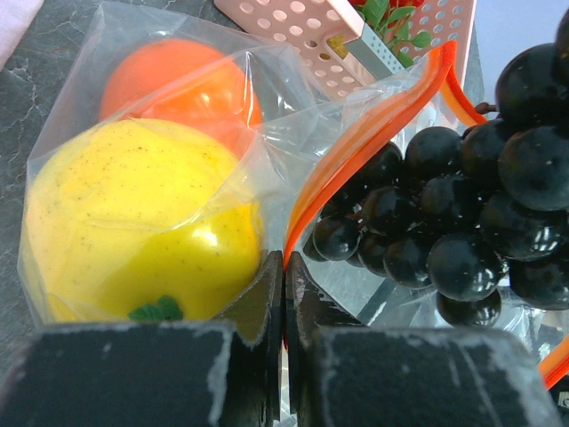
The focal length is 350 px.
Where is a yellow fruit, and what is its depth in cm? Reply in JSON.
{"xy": [108, 248], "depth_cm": 10.5}
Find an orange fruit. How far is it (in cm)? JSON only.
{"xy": [198, 89], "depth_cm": 17.4}
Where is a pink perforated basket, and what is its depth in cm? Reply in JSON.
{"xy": [300, 22], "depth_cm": 20.9}
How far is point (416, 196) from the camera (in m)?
0.148
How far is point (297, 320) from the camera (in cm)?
7.8
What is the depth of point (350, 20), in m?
0.188
